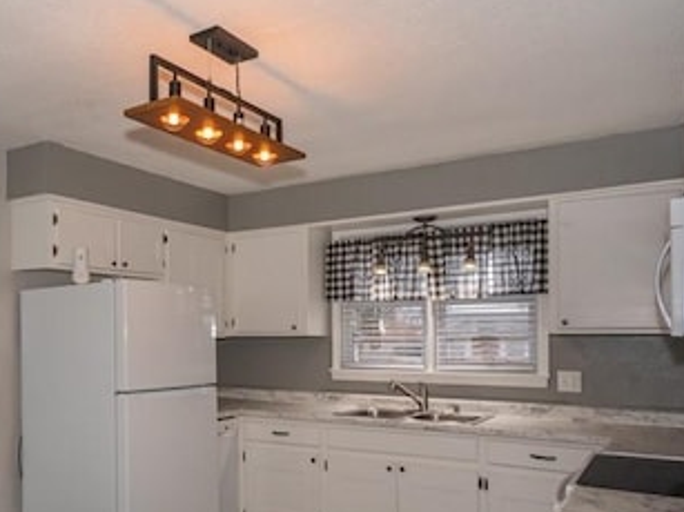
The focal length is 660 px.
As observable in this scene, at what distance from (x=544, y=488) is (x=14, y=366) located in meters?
2.68

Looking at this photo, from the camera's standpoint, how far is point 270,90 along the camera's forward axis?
9.22 feet

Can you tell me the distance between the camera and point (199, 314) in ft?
11.0

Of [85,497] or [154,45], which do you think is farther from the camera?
[85,497]

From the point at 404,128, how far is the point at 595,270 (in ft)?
3.98

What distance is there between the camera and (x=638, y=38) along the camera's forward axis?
261 cm

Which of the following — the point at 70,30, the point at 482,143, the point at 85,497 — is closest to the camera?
the point at 70,30

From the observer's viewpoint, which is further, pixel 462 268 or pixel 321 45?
pixel 462 268

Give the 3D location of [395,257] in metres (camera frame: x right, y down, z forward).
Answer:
(0.31, 0.02, 4.33)

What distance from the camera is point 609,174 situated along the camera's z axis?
3737 millimetres

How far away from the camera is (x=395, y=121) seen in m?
3.32

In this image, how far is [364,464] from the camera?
11.9ft

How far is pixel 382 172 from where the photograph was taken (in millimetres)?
4266

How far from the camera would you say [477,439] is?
11.3 feet

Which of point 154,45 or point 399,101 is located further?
point 399,101

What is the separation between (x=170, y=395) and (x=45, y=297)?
2.58ft

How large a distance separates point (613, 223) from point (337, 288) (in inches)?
62.8

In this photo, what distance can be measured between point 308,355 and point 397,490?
1.26 m

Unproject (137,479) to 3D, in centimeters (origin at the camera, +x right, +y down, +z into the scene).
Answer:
(-93, 102, 282)

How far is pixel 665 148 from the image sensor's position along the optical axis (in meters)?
3.65

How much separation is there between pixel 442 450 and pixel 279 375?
1483 mm

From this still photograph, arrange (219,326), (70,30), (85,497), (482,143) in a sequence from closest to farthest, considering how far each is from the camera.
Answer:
(70,30), (85,497), (482,143), (219,326)

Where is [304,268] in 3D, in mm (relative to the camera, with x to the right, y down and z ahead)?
(-262, 89, 4336)
